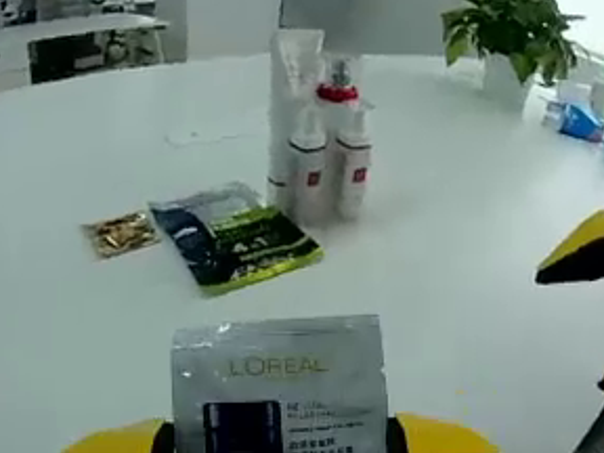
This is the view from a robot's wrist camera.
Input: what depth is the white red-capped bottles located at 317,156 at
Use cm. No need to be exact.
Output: 40 centimeters
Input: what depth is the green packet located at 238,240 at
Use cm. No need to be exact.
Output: 40 centimeters
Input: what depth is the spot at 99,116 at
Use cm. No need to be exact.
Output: 70 centimeters
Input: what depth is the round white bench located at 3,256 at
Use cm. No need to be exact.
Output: 35 centimeters
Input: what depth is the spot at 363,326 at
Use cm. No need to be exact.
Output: 12 centimeters
